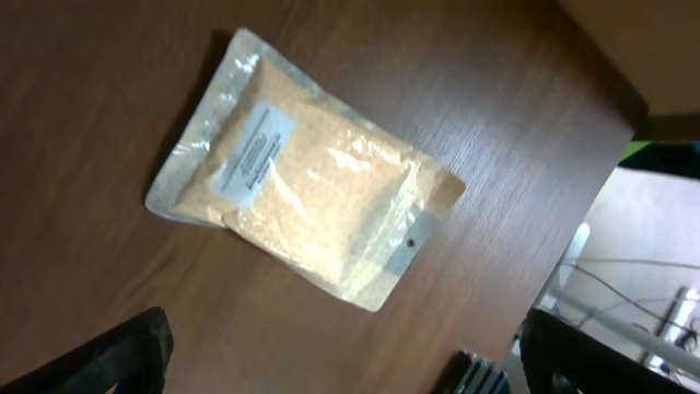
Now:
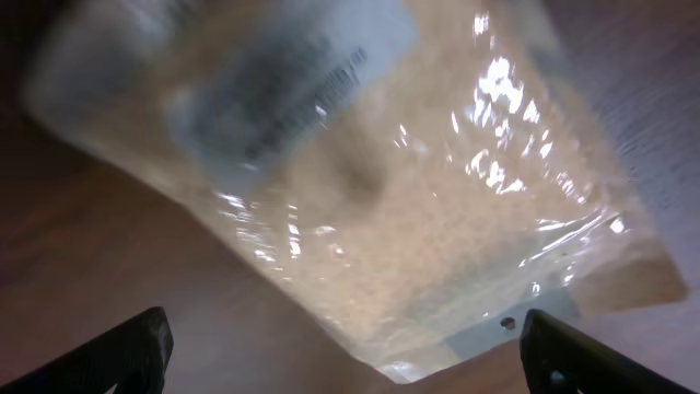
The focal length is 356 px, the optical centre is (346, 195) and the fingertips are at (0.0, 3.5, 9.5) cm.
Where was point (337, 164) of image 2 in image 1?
[286, 180]
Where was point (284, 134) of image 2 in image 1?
[260, 174]
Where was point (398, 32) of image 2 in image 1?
[288, 123]
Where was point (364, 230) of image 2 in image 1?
[310, 209]
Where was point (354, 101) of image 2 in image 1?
[282, 153]
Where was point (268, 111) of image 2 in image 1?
[252, 167]
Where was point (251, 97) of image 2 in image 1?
[244, 164]
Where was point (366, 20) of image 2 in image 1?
[275, 123]
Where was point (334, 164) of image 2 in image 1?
[284, 181]
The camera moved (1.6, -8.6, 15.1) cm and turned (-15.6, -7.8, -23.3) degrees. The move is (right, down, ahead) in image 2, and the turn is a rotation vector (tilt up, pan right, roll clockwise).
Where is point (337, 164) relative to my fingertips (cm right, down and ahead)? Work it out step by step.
Same point in image 1: (286, 180)
Lens distortion: small
With the camera's turn undone = (286, 180) rotated by (15.6, 7.8, 23.3) degrees = (363, 68)
Parallax in y = 68 − 164 = -96 px
Pixels from centre = 68 − 195 = -127 px
Depth = (focal length × move down − pixels from centre × move ahead) ÷ parallax = (356 × (-8.6) − (-127) × 15.1) ÷ (-96) = (-3061.6 − (-1917.7)) ÷ (-96) = -1143.9 ÷ (-96) = 11.9 cm
Right of the camera = (x − centre x) × depth ÷ focal length = (337 − 346) × 11.9 ÷ 356 = -0.3 cm
Down from the camera = (y − centre y) × depth ÷ focal length = (164 − 195) × 11.9 ÷ 356 = -1.0 cm
From the fingertips = (right, down, depth) − fingertips = (-0.3, -1.0, 11.9) − (0.0, 3.5, 9.5) = (-0.3, -4.5, 2.4) cm
Between the fingers? no
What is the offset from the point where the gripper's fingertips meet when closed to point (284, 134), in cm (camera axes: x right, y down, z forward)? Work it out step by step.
Same point in image 1: (260, 174)
Lens distortion: small
With the camera's turn undone = (260, 174) rotated by (15.6, 7.8, 23.3) degrees = (341, 52)
Parallax in y = 52 − 134 = -82 px
Pixels from centre = 52 − 195 = -143 px
Depth = (focal length × move down − pixels from centre × move ahead) ÷ parallax = (356 × (-8.6) − (-143) × 15.1) ÷ (-82) = (-3061.6 − (-2159.3)) ÷ (-82) = -902.3 ÷ (-82) = 11.0 cm
Right of the camera = (x − centre x) × depth ÷ focal length = (284 − 346) × 11.0 ÷ 356 = -1.9 cm
Down from the camera = (y − centre y) × depth ÷ focal length = (134 − 195) × 11.0 ÷ 356 = -1.9 cm
From the fingertips = (right, down, depth) − fingertips = (-1.9, -1.9, 11.0) − (0.0, 3.5, 9.5) = (-1.9, -5.4, 1.5) cm
Between the fingers? no
